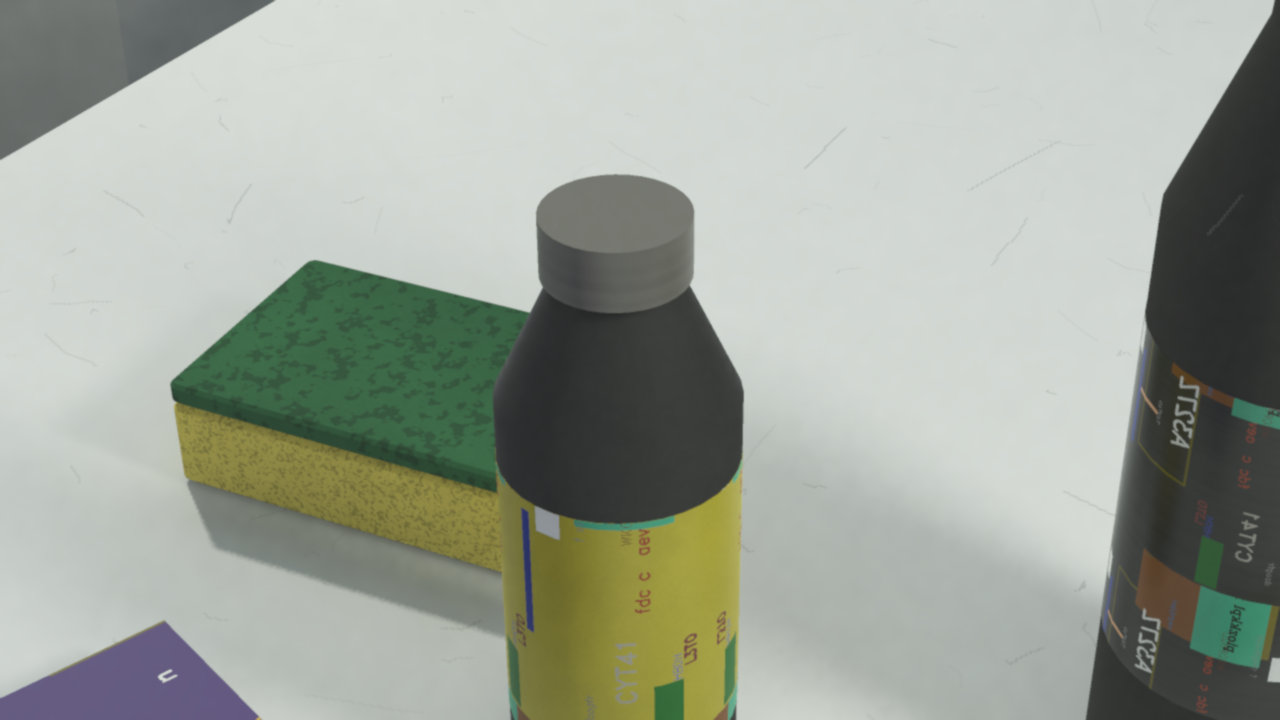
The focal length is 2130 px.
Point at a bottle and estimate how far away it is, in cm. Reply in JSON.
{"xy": [619, 469], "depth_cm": 40.4}
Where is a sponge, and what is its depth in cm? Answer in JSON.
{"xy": [357, 408], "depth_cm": 53.0}
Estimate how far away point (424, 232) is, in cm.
66.5
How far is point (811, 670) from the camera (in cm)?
49.5
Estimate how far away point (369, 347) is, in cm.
55.4
